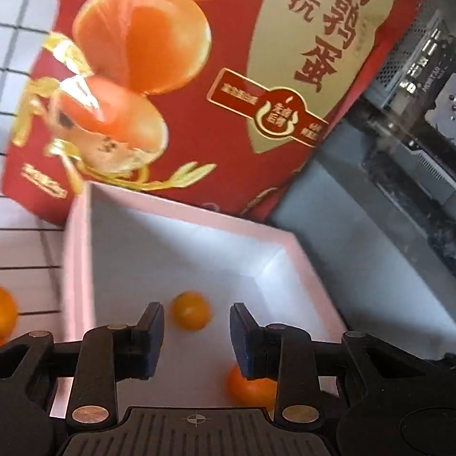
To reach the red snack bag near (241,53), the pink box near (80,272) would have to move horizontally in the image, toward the right.
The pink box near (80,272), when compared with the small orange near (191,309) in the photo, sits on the left.
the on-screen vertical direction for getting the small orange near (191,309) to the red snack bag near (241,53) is up
